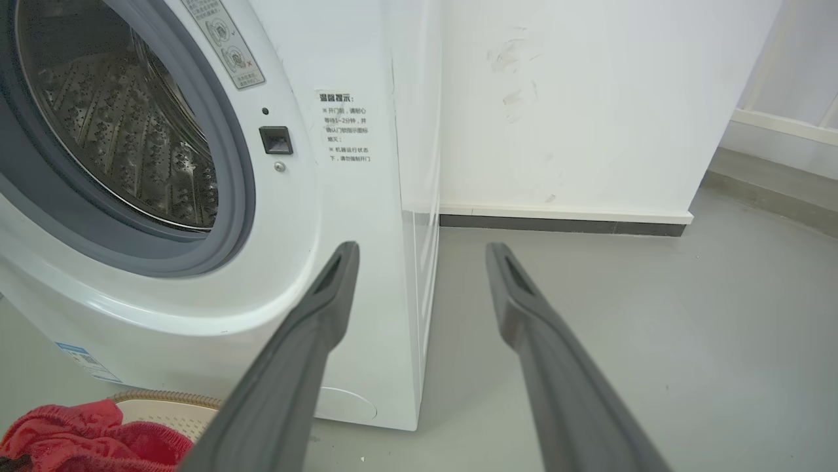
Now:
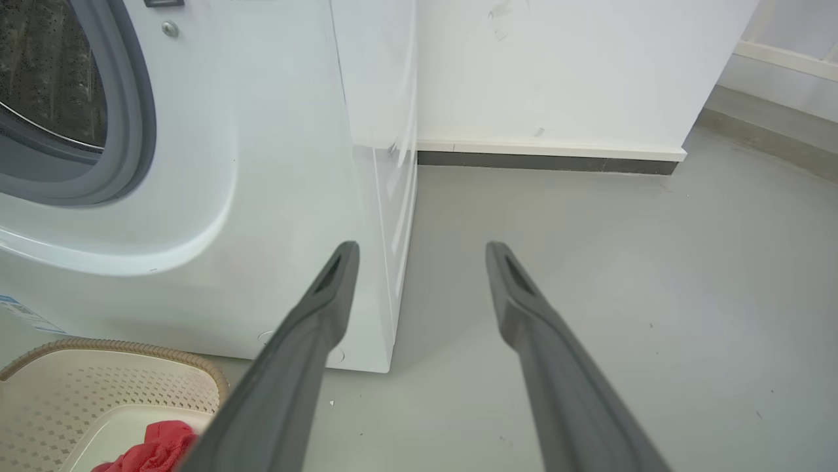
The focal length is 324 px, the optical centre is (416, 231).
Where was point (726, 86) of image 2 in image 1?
[731, 149]
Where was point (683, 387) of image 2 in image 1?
[702, 450]
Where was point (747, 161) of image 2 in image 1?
[756, 221]
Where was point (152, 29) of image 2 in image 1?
[267, 167]
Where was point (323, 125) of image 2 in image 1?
[385, 232]
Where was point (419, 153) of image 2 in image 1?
[441, 216]
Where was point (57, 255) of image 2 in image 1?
[140, 316]
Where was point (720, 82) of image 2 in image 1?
[723, 146]
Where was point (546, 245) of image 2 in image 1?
[562, 306]
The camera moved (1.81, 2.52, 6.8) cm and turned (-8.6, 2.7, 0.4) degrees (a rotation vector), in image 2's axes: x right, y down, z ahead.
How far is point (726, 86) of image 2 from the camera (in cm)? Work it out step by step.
Match in image 1: (731, 149)
Lens distortion: too large to triangulate
Estimated depth ≈ 113.4 cm
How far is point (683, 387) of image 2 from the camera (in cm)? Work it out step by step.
Match in image 1: (702, 450)
Lens distortion: too large to triangulate
Estimated depth ≈ 47.0 cm
